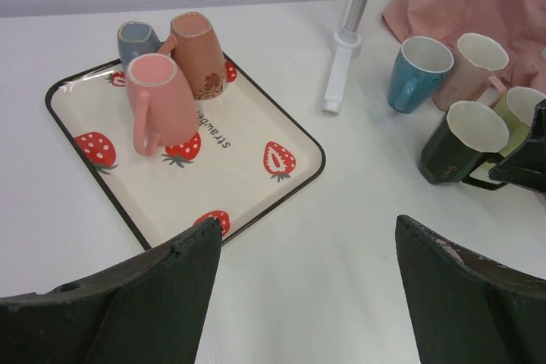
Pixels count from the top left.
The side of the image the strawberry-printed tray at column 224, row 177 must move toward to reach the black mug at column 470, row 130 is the right.
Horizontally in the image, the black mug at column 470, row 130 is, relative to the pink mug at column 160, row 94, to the right.
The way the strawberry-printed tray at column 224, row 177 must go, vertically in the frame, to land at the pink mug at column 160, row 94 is up.
